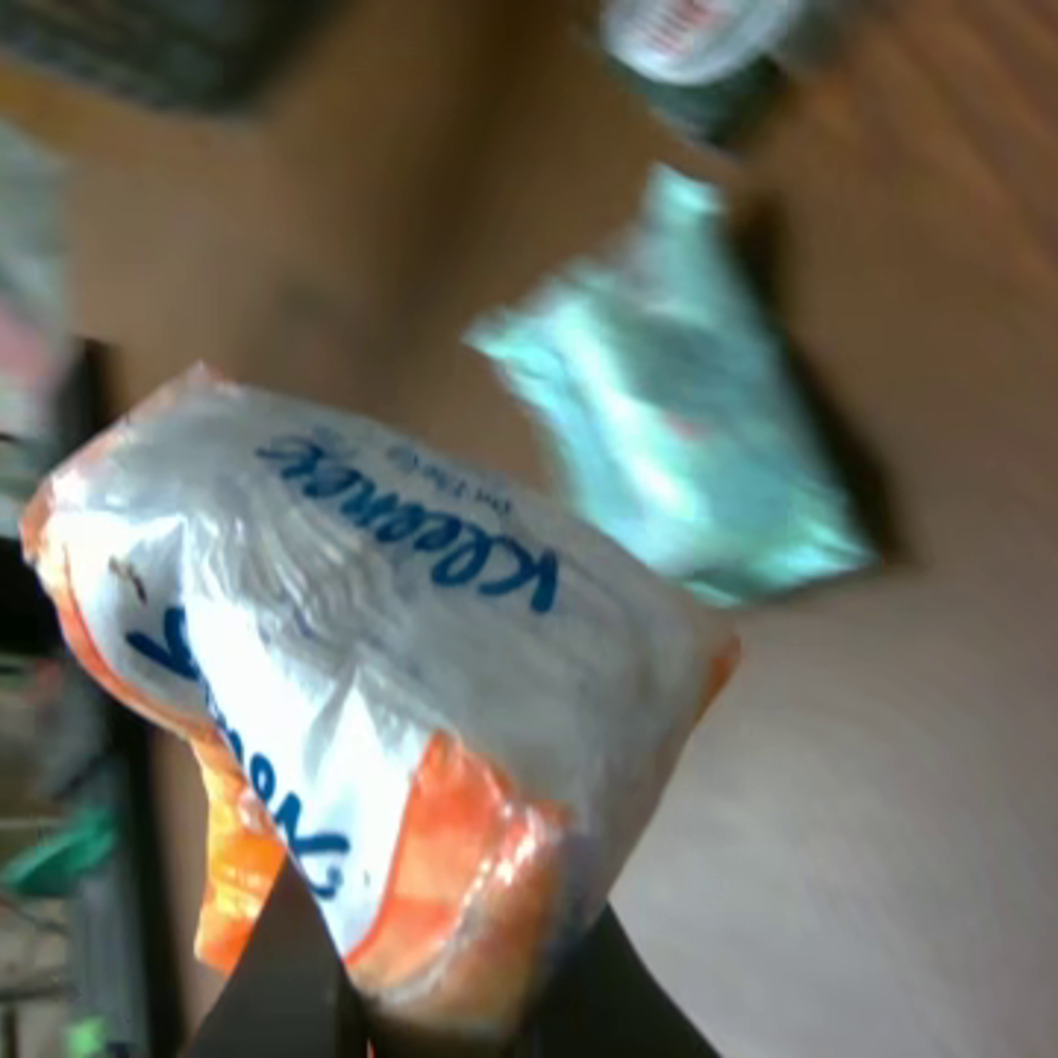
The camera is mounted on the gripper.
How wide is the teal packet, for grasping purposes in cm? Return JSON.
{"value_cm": 6}

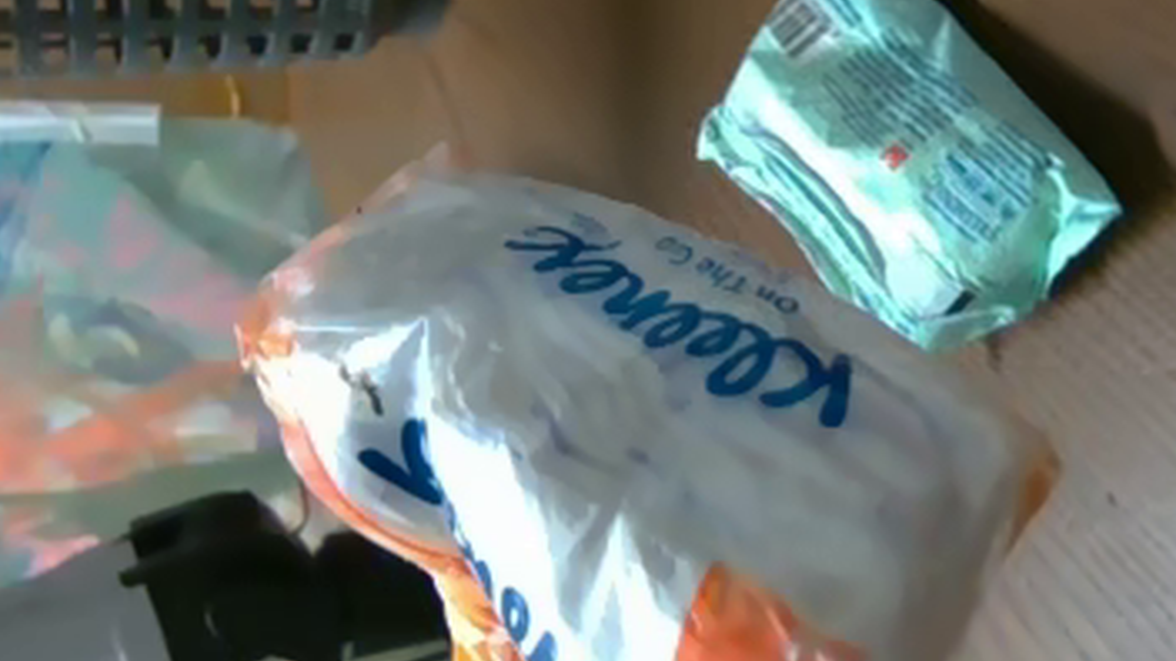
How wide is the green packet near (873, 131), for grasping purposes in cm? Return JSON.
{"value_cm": 6}

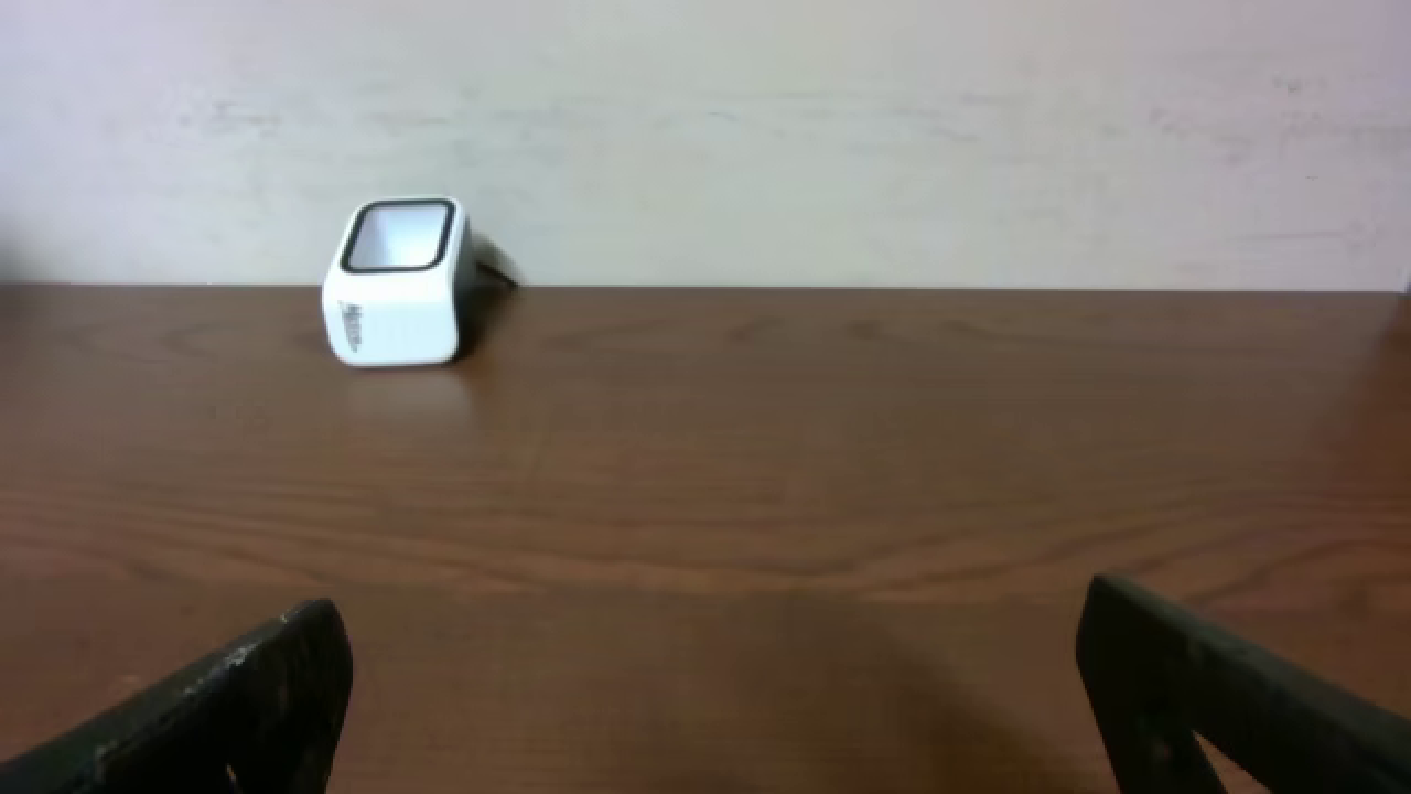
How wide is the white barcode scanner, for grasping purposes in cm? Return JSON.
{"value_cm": 9}

